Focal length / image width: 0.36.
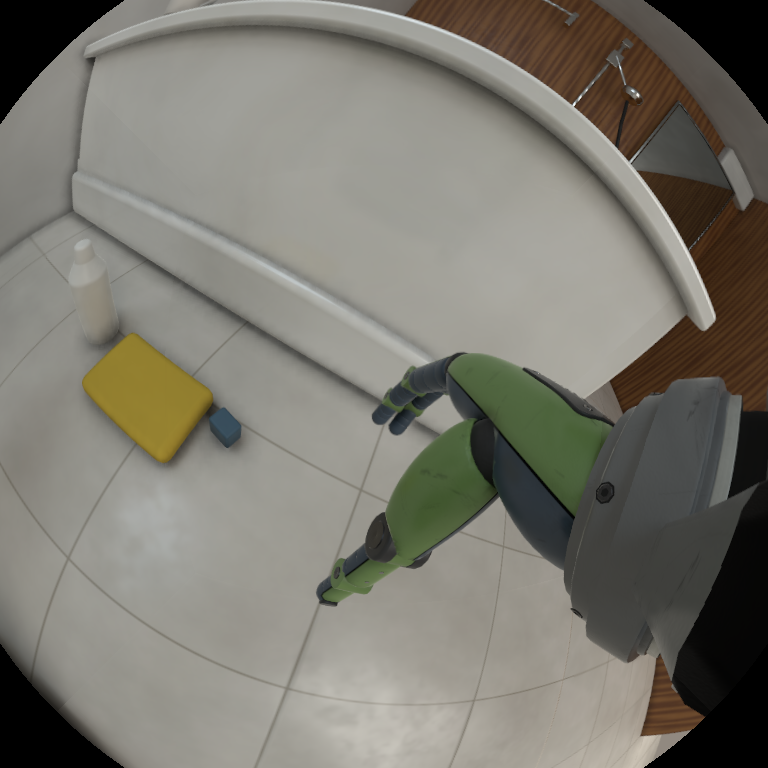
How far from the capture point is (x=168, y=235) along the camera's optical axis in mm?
365

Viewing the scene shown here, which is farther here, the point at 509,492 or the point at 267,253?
the point at 267,253

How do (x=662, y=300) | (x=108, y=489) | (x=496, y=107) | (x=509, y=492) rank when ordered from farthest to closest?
(x=662, y=300), (x=108, y=489), (x=496, y=107), (x=509, y=492)

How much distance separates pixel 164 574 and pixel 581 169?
2.218 feet

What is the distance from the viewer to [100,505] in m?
0.20

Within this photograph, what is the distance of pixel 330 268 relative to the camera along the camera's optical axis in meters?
0.38

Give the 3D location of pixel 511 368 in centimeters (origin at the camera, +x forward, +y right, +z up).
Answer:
(9.1, 4.5, 0.5)

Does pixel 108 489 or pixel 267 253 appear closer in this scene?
pixel 108 489

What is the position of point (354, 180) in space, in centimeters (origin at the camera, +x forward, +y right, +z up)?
(28.1, -3.7, 25.2)

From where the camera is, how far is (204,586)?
8.76 inches

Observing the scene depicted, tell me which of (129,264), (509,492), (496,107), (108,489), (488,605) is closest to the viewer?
(509,492)

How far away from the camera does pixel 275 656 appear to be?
8.09 inches

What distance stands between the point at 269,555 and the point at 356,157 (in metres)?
0.51

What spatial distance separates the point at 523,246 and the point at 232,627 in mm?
583

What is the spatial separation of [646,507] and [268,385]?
464 mm

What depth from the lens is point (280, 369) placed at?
1.501 feet

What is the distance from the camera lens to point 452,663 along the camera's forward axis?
0.904 ft

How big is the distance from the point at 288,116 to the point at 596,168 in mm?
374

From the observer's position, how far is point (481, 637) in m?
0.32

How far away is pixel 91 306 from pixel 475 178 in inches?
21.48

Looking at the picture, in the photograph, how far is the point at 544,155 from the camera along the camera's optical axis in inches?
7.84

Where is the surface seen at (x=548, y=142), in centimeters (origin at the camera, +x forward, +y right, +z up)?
(18.6, 18.1, 26.6)

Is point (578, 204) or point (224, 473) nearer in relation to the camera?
point (578, 204)
